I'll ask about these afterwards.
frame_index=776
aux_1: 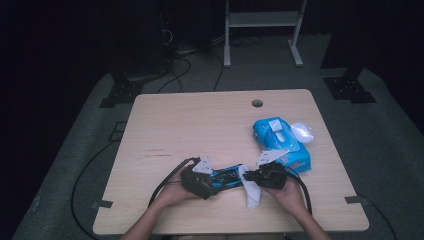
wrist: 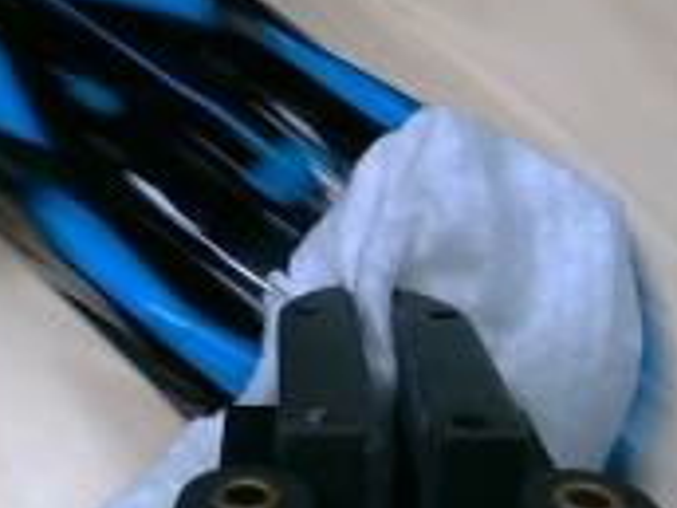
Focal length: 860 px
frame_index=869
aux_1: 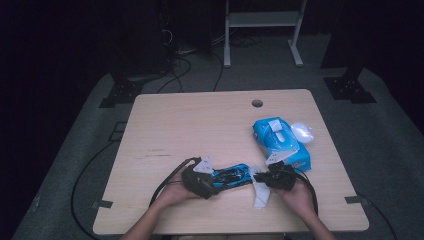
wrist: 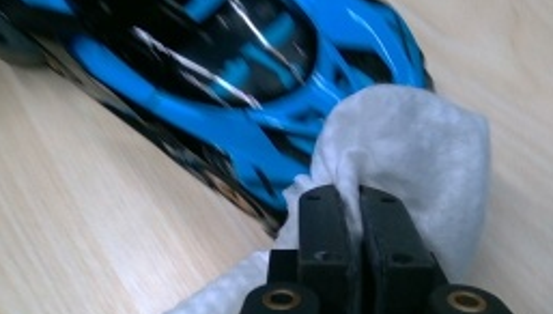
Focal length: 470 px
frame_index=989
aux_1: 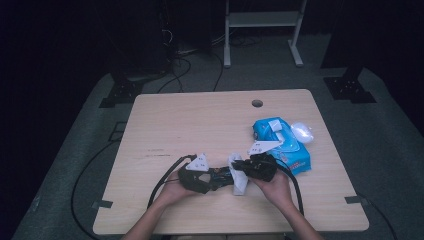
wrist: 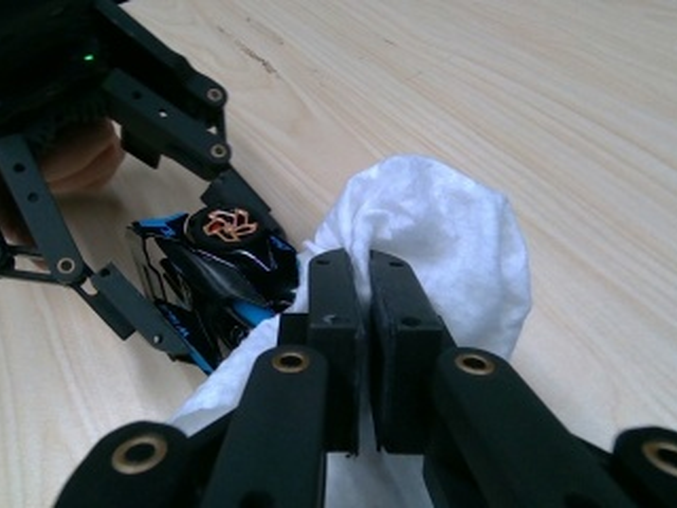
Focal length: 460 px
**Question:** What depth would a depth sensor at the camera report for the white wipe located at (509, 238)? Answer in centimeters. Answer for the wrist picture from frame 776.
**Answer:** 10.2

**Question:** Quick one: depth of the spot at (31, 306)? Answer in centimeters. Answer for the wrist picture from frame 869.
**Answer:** 12.8

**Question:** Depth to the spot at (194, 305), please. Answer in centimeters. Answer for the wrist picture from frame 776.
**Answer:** 13.0

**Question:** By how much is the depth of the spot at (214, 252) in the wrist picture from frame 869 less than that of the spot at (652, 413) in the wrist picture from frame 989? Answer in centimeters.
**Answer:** 3.6

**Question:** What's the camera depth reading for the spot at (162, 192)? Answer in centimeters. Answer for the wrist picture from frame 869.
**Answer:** 14.0

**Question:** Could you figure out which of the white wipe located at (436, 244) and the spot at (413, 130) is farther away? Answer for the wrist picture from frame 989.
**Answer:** spot at (413, 130)

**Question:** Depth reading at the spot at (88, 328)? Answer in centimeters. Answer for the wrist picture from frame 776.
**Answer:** 15.5

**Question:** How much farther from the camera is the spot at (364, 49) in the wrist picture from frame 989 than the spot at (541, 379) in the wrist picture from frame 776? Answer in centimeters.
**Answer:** 22.4

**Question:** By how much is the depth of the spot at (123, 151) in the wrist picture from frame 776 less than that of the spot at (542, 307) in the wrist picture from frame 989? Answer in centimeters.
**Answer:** 4.8

